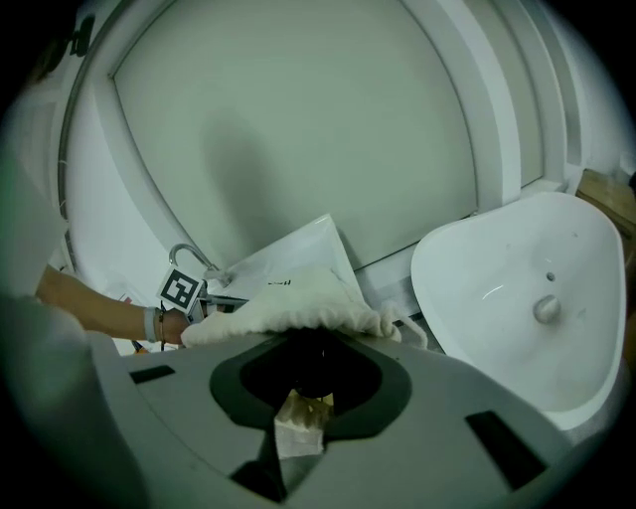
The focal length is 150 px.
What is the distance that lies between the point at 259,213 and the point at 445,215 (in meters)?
0.919

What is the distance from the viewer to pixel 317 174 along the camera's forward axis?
558 millimetres

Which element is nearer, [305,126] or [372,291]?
[305,126]

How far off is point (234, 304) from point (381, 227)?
0.650 m

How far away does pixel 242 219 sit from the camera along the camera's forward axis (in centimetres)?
65.0

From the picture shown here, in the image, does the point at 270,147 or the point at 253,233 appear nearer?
the point at 270,147

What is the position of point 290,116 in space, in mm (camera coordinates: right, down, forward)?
(-97, -504, 447)

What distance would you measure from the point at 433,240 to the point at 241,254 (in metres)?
0.852

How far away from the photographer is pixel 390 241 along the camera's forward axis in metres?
0.700

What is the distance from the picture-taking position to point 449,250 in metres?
0.453

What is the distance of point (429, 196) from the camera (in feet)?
1.913

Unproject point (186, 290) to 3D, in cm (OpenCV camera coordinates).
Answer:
(-22.7, 6.9, 20.9)

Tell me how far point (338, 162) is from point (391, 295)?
25.14 inches

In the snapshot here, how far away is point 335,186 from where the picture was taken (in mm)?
580

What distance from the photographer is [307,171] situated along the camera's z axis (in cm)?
55.2

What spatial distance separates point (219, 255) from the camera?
75.0 centimetres

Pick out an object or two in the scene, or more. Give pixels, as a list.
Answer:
- hair dryer (316,350)

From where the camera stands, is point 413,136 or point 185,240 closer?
point 413,136
